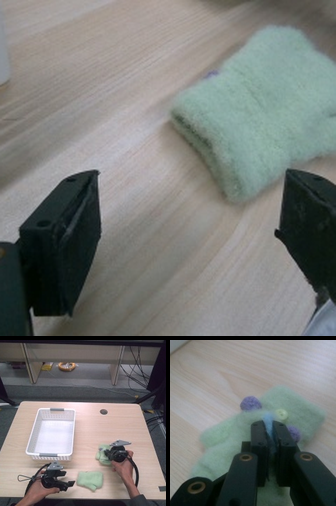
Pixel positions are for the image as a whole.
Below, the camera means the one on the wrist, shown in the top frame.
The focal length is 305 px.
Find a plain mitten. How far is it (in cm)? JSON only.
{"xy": [266, 126], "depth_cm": 14.7}
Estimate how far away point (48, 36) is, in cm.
15.8
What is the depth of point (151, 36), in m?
0.181
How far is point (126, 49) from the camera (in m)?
0.171
